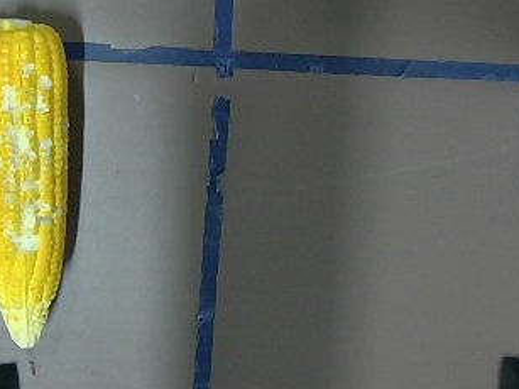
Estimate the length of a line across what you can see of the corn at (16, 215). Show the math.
True size ≈ 17.8 cm
Edge pixels: (16, 21), (16, 342)
Size in the image = 342 − 21 = 321 px
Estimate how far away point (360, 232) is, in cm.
46.0
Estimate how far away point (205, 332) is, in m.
0.47
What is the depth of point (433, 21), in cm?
43.5
